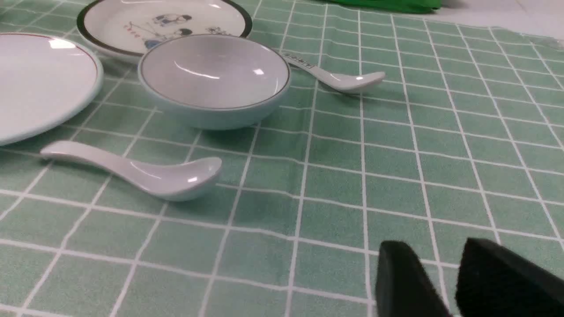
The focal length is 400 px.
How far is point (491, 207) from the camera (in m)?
0.320
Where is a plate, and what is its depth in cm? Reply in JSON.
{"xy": [40, 83], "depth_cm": 36.9}
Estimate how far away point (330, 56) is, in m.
0.481
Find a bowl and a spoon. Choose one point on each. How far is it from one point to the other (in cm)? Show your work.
Bowl: at (214, 81), depth: about 39.7 cm
Spoon: at (145, 171), depth: about 30.2 cm
Difference in the image plane: about 9.5 cm
Depth difference = 39.7 - 30.2 = 9.5 cm
Straight-line distance = sqrt(difference in the image plane^2 + depth difference^2) = sqrt(9.5^2 + 9.5^2) = 13.4 cm
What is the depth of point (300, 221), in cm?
28.7
